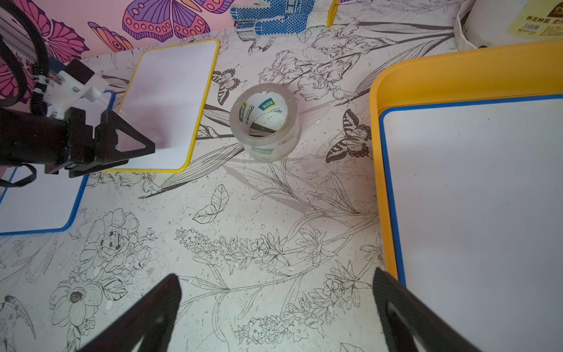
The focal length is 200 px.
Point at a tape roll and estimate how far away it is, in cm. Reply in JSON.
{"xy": [264, 106], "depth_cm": 33.3}
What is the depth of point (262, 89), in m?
0.30
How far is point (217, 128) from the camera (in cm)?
35.8
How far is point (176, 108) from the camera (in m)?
0.40
